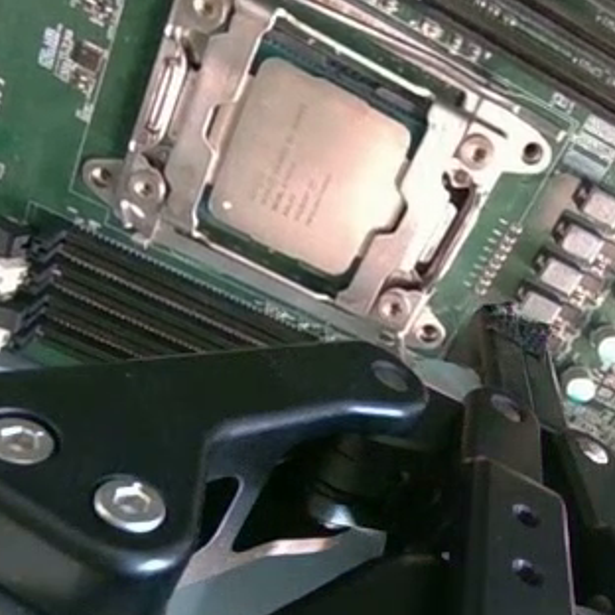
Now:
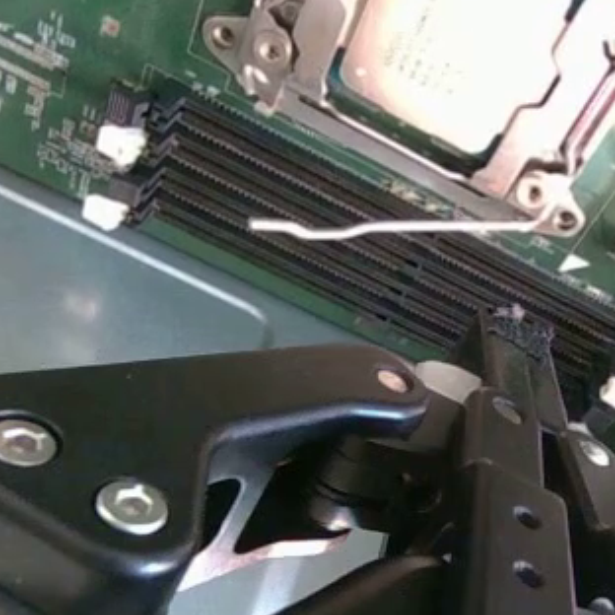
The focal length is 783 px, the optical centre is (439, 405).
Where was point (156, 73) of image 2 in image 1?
[40, 210]
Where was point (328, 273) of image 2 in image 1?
hidden
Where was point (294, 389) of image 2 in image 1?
on the gripper
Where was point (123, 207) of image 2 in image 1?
[4, 333]
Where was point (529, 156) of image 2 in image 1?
[387, 276]
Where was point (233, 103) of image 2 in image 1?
[113, 235]
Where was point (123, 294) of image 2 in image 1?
hidden
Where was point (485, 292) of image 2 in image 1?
hidden
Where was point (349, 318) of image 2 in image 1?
hidden
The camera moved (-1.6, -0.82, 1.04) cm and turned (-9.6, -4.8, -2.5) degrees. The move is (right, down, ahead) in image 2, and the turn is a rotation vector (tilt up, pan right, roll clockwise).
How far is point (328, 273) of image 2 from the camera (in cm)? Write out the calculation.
Same point in image 1: hidden, so can't triangulate
Depth ≈ 21.9 cm
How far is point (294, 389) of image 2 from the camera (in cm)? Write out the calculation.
Same point in image 1: it moves with the camera, so can't triangulate
Depth ≈ 10.1 cm
